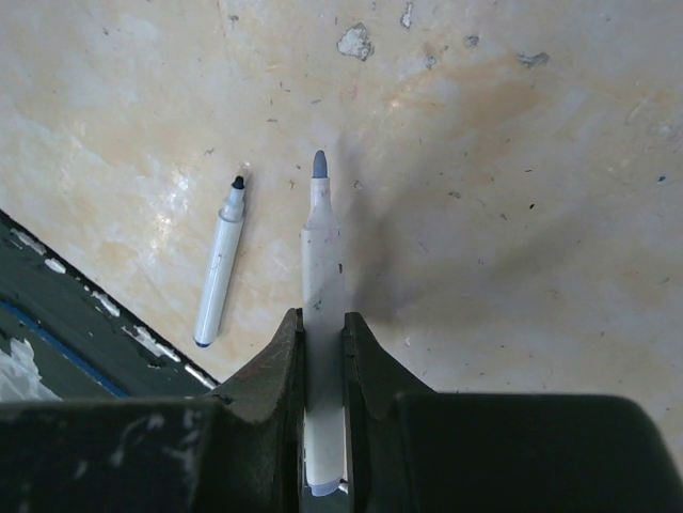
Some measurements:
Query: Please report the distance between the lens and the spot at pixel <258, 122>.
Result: Roughly 0.129 m.
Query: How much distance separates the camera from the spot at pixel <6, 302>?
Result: Roughly 0.240 m.
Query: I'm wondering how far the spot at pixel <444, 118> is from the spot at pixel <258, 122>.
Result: Roughly 0.056 m.
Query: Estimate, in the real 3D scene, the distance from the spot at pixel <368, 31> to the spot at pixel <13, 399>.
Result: Roughly 0.357 m.
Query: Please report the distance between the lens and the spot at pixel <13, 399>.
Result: Roughly 0.304 m.
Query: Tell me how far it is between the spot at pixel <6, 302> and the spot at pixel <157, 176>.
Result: Roughly 0.162 m.
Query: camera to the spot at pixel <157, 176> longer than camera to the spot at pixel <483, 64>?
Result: Yep.
